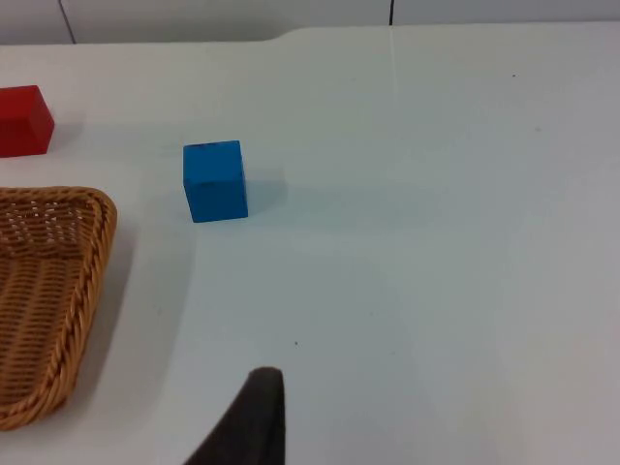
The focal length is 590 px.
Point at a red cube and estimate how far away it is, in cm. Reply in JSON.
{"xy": [26, 123], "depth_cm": 56.4}
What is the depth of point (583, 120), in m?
0.60
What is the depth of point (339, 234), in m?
0.51
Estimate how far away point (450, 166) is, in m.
0.56
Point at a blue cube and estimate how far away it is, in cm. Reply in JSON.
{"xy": [214, 179], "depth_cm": 49.0}
